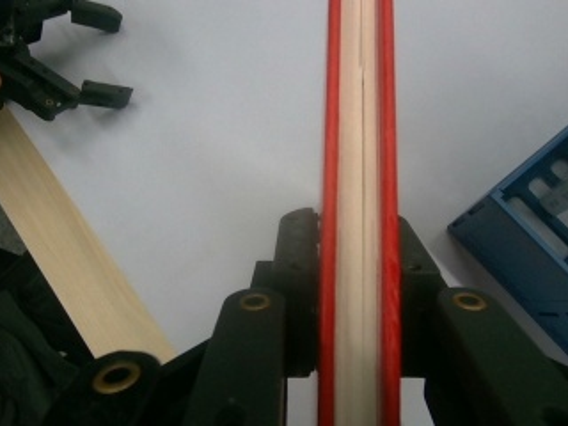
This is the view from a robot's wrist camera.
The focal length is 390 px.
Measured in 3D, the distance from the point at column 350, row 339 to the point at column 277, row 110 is 0.29 m.
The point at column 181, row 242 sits 0.32 m from the camera.
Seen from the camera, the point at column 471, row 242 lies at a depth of 0.27 m.
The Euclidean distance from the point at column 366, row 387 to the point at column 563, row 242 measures 0.29 m.
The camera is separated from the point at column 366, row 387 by 0.06 m.
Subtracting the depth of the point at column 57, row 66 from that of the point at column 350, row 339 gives -0.32 m.
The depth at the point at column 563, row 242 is 0.28 m.
